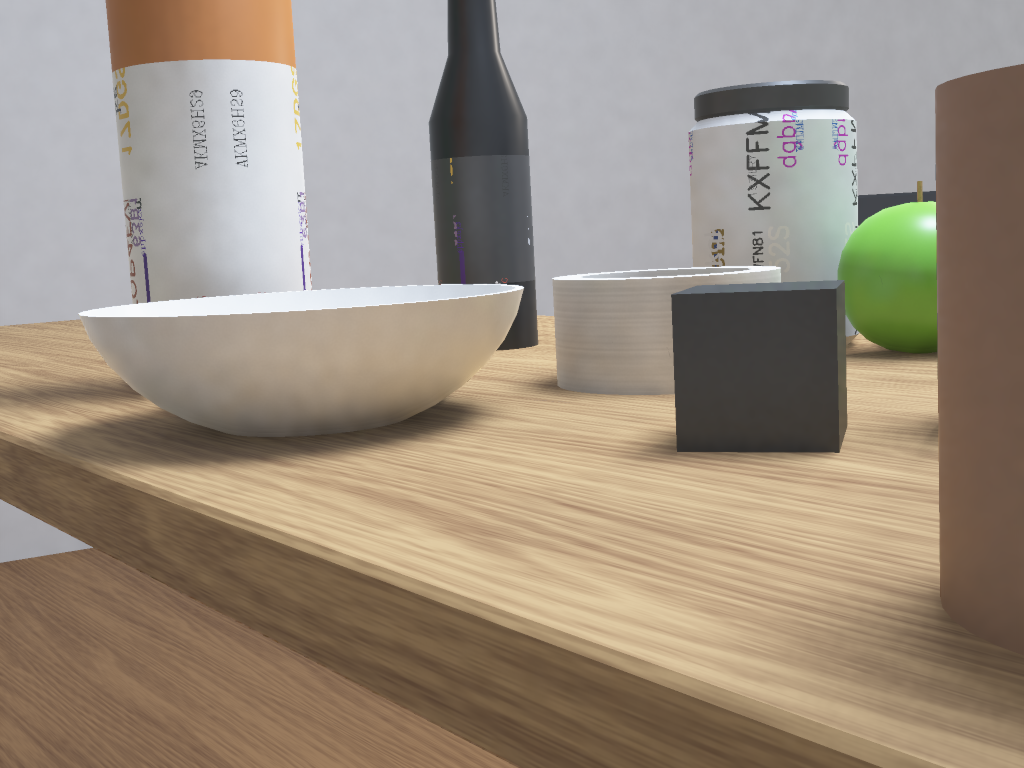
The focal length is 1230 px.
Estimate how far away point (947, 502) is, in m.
0.210
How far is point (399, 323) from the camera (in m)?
0.409
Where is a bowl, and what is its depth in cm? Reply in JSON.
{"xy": [305, 354], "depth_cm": 40.3}
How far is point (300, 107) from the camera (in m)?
3.639
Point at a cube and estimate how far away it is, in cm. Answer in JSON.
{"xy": [760, 367], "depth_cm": 36.6}
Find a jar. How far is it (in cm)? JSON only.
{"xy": [774, 178], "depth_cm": 62.6}
